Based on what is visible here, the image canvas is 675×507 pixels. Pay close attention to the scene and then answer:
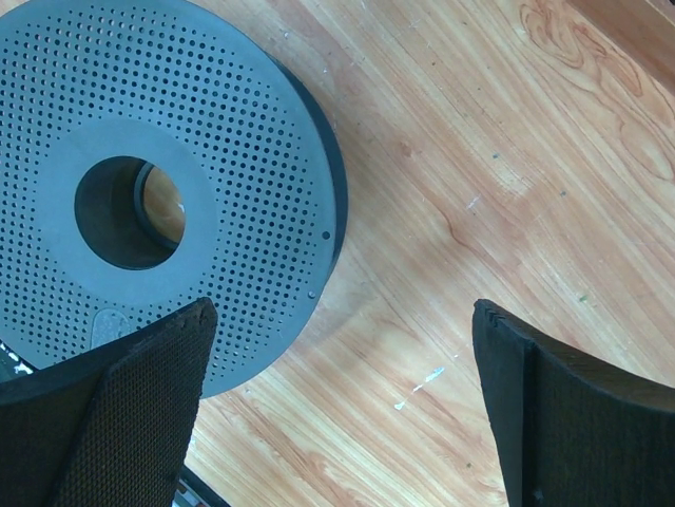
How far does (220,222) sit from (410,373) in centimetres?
15.9

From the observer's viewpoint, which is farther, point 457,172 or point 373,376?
point 373,376

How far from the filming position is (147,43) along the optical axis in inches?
7.94

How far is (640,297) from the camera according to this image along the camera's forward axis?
26.6 cm

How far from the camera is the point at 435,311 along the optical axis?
11.16 inches

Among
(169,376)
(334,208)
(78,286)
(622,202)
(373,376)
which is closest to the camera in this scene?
(169,376)

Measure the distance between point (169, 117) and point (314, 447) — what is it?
23.0cm

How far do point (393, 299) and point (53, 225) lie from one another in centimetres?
18.8

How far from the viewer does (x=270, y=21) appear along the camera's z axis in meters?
0.257

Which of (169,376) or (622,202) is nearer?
(169,376)

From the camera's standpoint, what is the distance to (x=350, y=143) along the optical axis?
266mm

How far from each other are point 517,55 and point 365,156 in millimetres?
101

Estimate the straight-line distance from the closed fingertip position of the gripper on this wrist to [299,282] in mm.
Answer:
72

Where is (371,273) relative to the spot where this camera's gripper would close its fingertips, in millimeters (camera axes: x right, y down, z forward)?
(19, -7, 133)

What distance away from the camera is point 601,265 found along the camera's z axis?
26.5 centimetres

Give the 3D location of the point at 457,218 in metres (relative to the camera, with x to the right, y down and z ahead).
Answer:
(0.072, -0.021, 0.269)

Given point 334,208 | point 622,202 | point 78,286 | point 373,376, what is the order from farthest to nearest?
point 373,376
point 622,202
point 78,286
point 334,208

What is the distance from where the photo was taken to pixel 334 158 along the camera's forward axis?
0.693 feet

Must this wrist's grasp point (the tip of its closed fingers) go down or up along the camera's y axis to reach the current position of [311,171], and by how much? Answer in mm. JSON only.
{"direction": "up", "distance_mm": 56}

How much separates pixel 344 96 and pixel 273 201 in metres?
0.090

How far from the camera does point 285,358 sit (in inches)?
11.90

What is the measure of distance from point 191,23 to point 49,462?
183mm

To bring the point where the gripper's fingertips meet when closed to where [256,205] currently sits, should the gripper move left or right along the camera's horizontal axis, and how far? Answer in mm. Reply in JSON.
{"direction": "left", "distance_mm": 40}

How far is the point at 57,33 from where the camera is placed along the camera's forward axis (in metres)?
0.205

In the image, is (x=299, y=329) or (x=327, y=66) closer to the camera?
(x=299, y=329)

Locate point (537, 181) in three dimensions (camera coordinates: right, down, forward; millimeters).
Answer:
(117, -42, 259)

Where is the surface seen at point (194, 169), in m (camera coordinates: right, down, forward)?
(-0.065, -0.039, 0.212)
